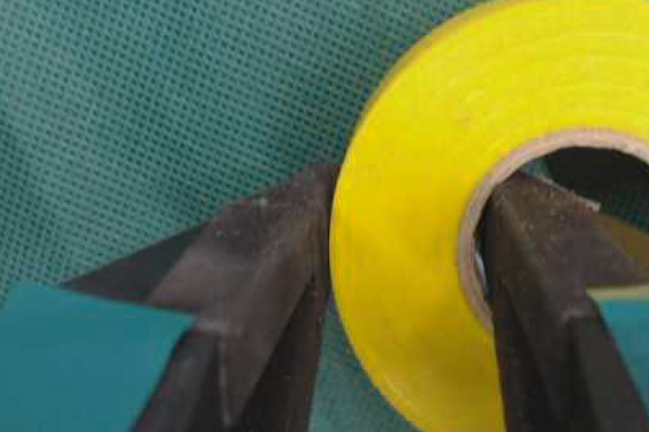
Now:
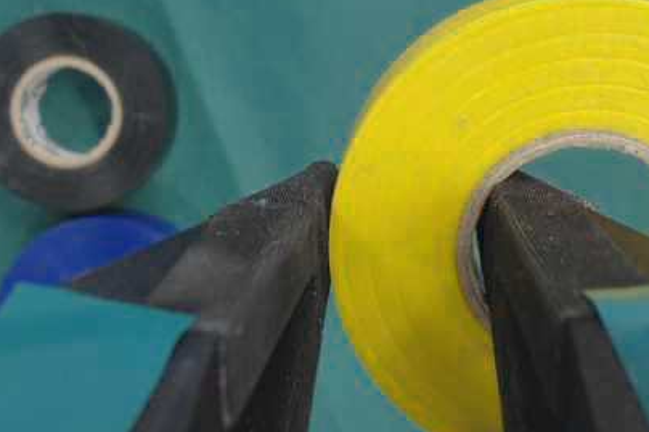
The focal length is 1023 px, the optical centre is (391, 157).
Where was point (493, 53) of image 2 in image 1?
moved
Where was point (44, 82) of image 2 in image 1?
out of view
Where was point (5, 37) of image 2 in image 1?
out of view
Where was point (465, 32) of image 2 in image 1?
moved
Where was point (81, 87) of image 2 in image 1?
out of view
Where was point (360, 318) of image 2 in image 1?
moved
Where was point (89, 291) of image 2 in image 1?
on the gripper
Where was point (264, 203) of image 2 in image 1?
on the gripper
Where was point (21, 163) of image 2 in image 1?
out of view
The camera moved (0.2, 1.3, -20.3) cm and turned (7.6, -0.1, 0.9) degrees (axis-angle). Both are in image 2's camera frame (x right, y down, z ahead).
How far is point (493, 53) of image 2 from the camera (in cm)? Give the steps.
Same point in image 1: it moved, so can't triangulate
Estimated depth ≈ 13.3 cm
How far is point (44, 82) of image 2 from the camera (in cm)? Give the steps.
Same point in image 1: out of view, so can't triangulate
Estimated depth ≈ 35.7 cm
